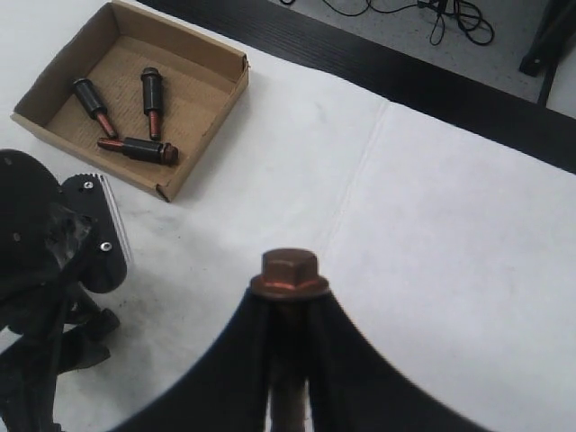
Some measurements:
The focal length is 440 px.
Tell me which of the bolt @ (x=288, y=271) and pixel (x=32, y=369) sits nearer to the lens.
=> bolt @ (x=288, y=271)
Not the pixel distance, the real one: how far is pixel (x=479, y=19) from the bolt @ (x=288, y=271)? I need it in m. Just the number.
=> 1.631
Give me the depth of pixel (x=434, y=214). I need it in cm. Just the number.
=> 40.3
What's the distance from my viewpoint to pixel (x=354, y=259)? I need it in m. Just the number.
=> 0.387
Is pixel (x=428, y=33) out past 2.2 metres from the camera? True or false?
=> False
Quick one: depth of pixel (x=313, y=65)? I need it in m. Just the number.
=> 0.463
